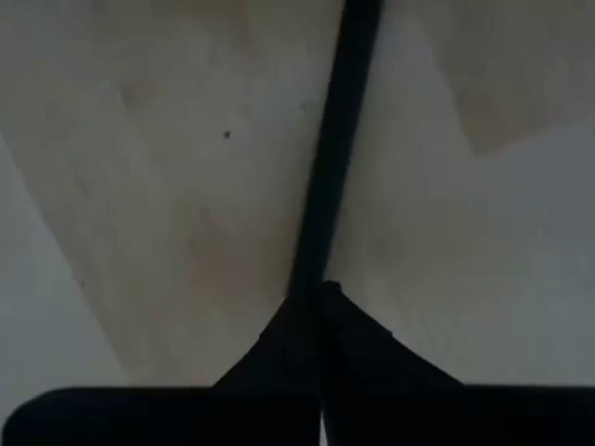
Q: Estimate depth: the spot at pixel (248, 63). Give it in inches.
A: Estimated at 4.3 inches.
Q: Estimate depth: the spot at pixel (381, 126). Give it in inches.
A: Estimated at 4.3 inches.
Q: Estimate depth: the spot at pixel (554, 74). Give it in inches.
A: Estimated at 4.1 inches.
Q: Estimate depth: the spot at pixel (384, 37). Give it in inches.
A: Estimated at 4.2 inches.
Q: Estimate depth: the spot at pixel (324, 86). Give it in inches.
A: Estimated at 4.3 inches.
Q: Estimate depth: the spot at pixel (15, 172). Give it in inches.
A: Estimated at 4.6 inches.
